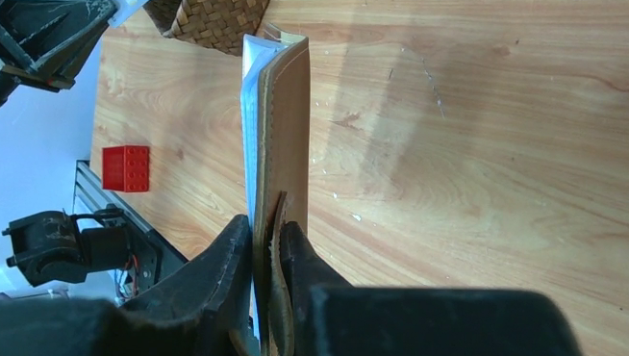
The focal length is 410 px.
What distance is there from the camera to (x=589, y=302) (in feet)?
0.68

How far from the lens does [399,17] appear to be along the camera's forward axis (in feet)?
0.91

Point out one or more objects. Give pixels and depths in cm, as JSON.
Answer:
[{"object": "holder", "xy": [289, 111], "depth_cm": 13.2}]

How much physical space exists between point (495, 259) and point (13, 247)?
1.700 ft

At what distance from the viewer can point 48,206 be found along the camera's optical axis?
777 mm

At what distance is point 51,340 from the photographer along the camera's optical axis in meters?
0.03

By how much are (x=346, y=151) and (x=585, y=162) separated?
0.15m

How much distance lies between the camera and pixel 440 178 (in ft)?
0.85

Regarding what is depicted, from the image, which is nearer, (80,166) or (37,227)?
(37,227)

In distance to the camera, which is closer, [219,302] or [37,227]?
[219,302]

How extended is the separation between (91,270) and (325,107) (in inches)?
16.28

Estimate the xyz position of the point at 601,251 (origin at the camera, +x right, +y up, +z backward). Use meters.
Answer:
(0.135, -0.035, -0.203)

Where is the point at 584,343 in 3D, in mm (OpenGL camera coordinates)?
(130, -79, -208)

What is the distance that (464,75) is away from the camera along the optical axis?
0.813 feet

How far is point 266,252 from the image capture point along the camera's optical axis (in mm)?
117

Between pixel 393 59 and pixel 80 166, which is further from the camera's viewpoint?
pixel 80 166

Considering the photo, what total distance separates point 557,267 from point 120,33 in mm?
659

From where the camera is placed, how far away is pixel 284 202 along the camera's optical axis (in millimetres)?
130
